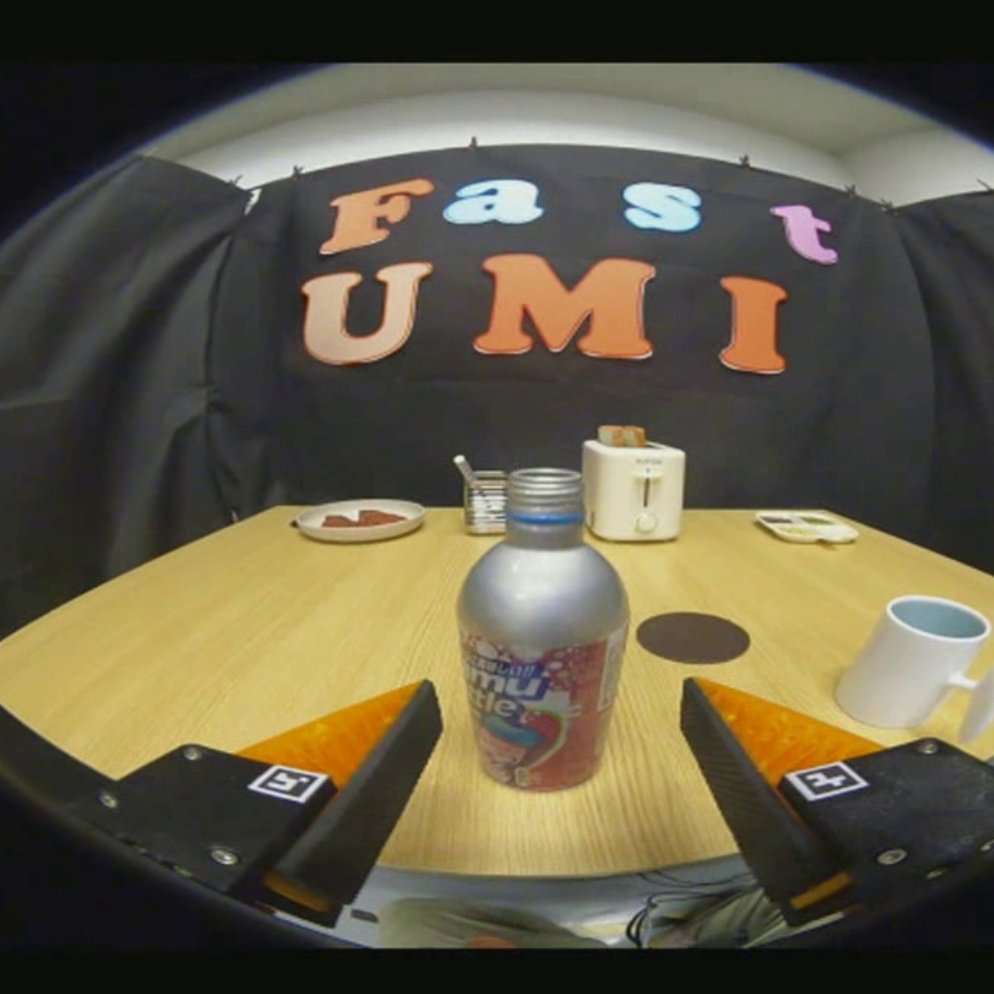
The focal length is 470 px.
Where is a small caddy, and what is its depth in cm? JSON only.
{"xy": [483, 501], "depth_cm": 65.0}
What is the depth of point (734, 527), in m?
0.689
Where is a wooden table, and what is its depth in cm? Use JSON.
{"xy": [219, 637], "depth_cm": 33.1}
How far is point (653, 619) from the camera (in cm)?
38.9
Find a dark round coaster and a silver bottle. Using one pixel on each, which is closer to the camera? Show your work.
Dark round coaster: pixel (692, 638), depth ~ 34.9 cm
Silver bottle: pixel (541, 637), depth ~ 16.0 cm
Compare the depths: 16.0 < 34.9
Closer to the camera: silver bottle
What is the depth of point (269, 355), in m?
0.779
